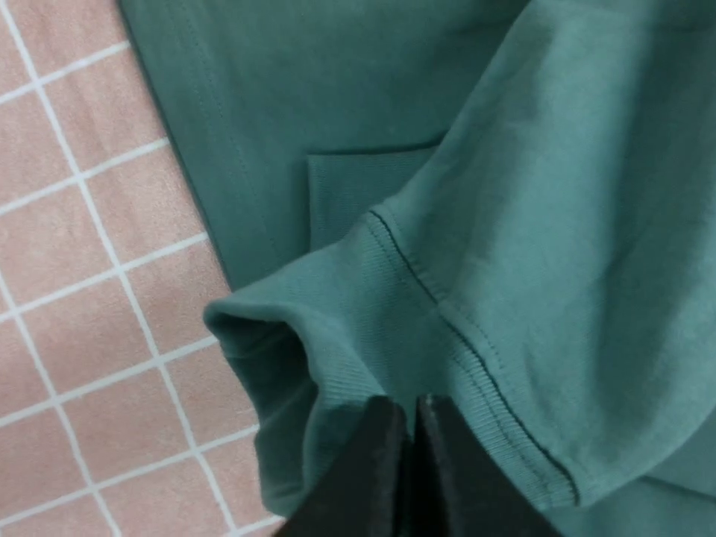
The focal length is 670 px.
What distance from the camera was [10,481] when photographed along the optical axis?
28.8 centimetres

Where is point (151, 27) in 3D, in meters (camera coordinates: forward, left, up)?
(0.260, 0.077, 0.090)

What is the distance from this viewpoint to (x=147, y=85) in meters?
0.27

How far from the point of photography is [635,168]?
0.20m

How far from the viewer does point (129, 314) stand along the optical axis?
275mm

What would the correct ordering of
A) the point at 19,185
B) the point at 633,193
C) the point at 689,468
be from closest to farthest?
the point at 633,193, the point at 689,468, the point at 19,185

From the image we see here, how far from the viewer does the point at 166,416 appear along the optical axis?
27.7cm

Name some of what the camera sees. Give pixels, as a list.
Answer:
- ribbed cuff (363, 328)

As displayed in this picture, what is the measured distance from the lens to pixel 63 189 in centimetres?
27.3

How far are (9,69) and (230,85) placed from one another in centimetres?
8.7

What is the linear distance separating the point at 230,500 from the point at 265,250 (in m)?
0.10

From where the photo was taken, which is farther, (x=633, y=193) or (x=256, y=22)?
(x=256, y=22)

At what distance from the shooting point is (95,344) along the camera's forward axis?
0.28 meters

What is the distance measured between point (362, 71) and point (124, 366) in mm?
150

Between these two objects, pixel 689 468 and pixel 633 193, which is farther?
pixel 689 468

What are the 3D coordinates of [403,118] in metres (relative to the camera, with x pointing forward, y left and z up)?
(0.253, -0.017, 0.057)

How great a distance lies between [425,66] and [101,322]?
0.16 m

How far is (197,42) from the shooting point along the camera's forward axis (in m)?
0.26
